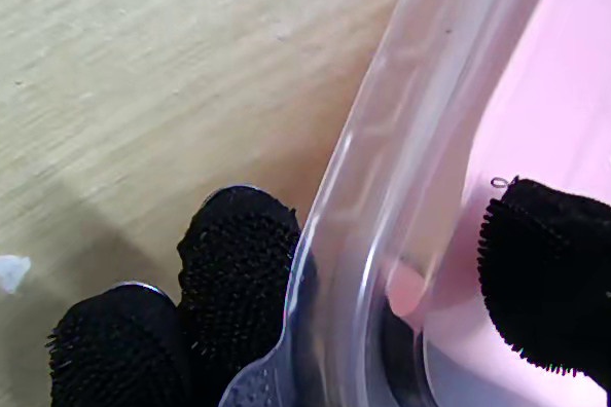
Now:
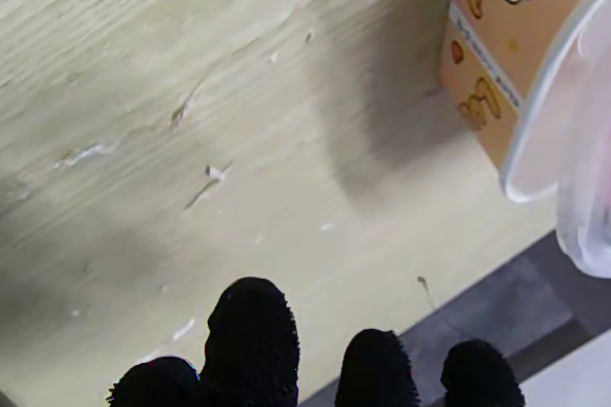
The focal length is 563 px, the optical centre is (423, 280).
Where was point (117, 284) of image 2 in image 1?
out of view
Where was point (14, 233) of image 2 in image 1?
out of view
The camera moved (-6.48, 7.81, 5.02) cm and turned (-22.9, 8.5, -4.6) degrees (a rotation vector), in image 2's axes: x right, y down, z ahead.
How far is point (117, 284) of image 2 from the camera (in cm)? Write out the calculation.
Match in image 1: out of view, so can't triangulate
Depth ≈ 21.0 cm
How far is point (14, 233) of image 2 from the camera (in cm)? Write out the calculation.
Match in image 1: out of view, so can't triangulate
Depth ≈ 16.4 cm
